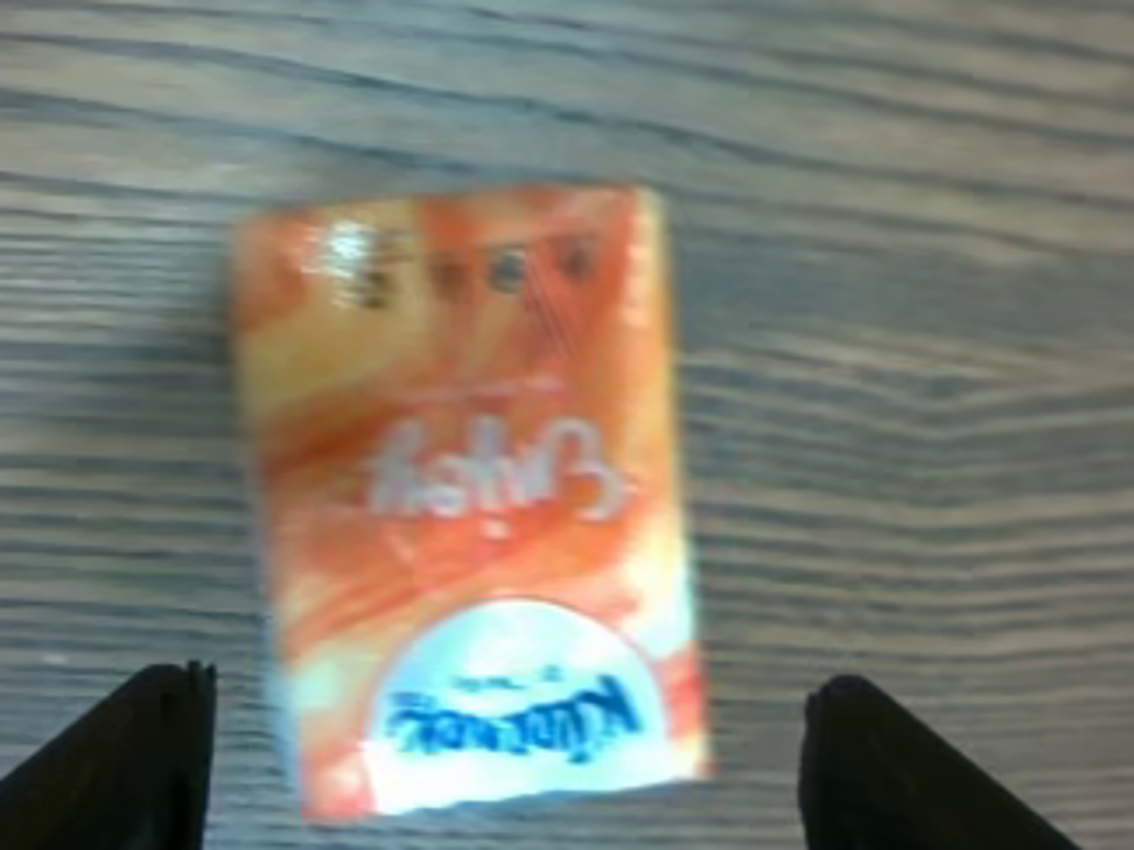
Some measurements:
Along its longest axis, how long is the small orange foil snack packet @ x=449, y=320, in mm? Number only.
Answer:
72
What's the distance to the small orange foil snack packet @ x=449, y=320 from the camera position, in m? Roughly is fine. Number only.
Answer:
0.14
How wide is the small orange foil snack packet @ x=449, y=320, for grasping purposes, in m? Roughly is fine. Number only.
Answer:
0.05
